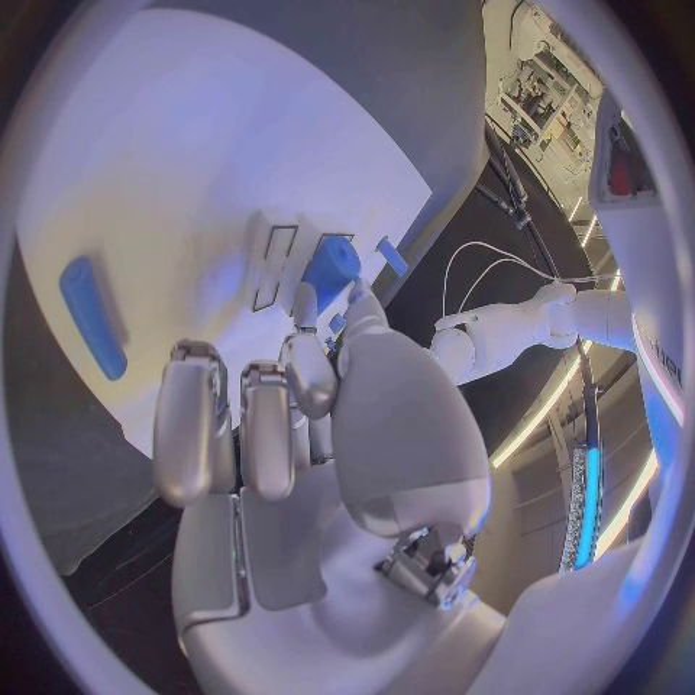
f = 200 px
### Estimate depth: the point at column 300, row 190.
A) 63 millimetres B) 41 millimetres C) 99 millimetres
C

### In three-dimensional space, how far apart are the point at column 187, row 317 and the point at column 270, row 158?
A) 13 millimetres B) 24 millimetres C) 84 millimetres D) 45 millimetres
C

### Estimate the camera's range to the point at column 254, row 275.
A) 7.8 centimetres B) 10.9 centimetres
B

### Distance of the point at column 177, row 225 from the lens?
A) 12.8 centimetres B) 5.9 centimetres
B

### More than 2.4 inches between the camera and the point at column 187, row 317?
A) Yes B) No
A

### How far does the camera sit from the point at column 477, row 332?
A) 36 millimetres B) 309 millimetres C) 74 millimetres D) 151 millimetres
B

